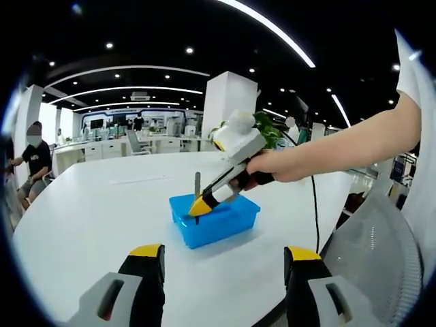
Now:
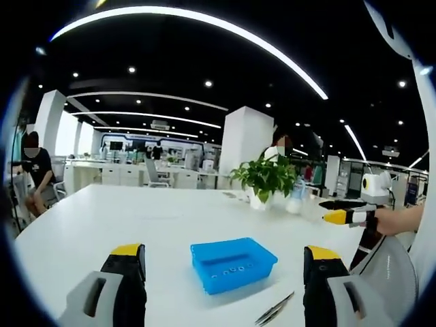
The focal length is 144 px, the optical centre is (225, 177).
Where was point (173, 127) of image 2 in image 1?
[153, 97]
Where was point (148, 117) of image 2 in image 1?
[127, 90]
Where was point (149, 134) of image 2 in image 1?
[129, 107]
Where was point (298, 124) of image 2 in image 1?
[282, 89]
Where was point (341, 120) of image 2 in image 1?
[328, 89]
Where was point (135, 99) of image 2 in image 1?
[113, 73]
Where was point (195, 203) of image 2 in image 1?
[177, 164]
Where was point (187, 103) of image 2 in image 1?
[167, 71]
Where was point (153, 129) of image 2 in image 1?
[133, 101]
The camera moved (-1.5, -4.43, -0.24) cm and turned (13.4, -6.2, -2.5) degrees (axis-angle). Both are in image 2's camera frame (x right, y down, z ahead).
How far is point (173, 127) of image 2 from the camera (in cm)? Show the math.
Same point in image 1: (153, 97)
Lens distortion: too large to triangulate
Depth by eye ≈ 474.0 cm
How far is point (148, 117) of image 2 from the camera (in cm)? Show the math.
Same point in image 1: (127, 90)
Lens distortion: too large to triangulate
Depth by eye ≈ 419.5 cm
